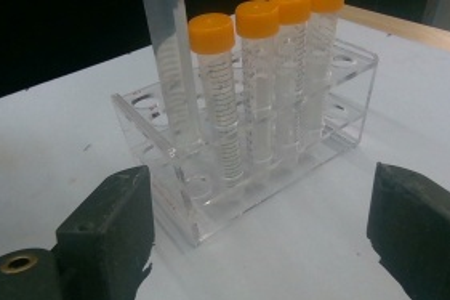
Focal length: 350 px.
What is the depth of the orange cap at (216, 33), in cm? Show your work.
Real size ≈ 1.9 cm
Endpoints: (189, 33), (233, 33)
Size in the image = 233 − 189 = 44 px
Distance = focal length × real size / size in the image = 350 × 1.9 / 44 = 15.1 cm
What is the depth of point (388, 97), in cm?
32.1
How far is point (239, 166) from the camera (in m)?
0.212
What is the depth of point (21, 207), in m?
0.253
